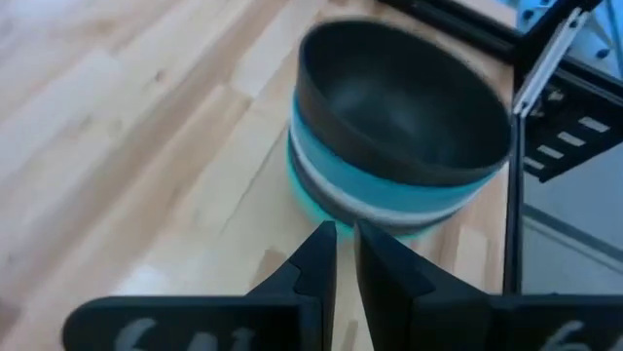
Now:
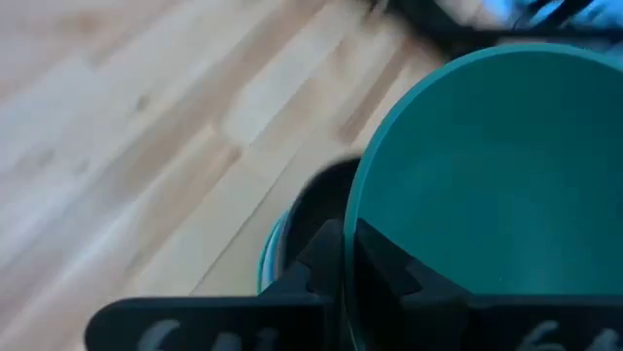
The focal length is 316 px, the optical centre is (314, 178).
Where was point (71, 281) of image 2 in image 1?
[119, 218]
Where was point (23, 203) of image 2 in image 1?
[69, 160]
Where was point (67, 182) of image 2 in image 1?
[104, 140]
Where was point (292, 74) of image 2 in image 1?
[283, 38]
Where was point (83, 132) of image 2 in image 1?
[112, 101]
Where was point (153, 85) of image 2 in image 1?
[165, 60]
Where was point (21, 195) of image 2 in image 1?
[67, 154]
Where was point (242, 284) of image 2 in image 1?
[278, 205]
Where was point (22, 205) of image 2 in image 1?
[68, 161]
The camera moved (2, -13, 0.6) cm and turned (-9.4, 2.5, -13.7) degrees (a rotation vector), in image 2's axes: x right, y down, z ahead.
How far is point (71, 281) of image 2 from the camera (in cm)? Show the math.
Same point in image 1: (119, 218)
Lens distortion: small
Without the rotation = (119, 218) rotated by (9.4, -2.5, 13.7) degrees = (101, 116)
Parallax in y = 116 - 281 = -165 px
Pixels from centre = 116 - 178 = -62 px
Depth = (focal length · move down - pixels from centre · move ahead) / parallax = (316 · (-13) - (-62) · 0.6) / (-165) = (-4108 - (-37.2)) / (-165) = -4070.8 / (-165) = 24.7 cm
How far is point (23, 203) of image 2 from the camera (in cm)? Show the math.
Same point in image 1: (69, 160)
Lens distortion: small
Without the rotation = (69, 160) rotated by (9.4, -2.5, 13.7) degrees = (54, 41)
Parallax in y = 41 - 203 = -162 px
Pixels from centre = 41 - 178 = -137 px
Depth = (focal length · move down - pixels from centre · move ahead) / parallax = (316 · (-13) - (-137) · 0.6) / (-162) = (-4108 - (-82.2)) / (-162) = -4025.8 / (-162) = 24.9 cm
